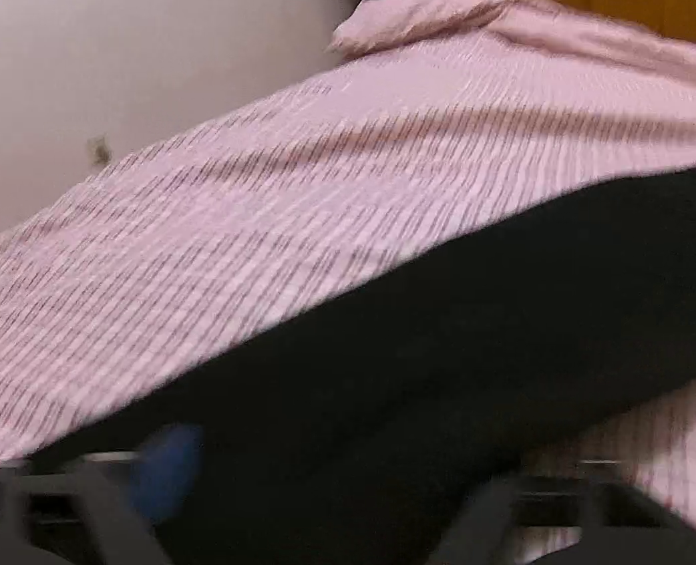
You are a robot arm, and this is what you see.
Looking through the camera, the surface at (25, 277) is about 25.6 cm away.
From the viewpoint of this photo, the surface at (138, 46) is 148.4 cm away.
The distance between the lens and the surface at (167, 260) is 24.3 cm.
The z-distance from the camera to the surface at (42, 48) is 114.0 cm.
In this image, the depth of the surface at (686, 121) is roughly 39.6 cm.
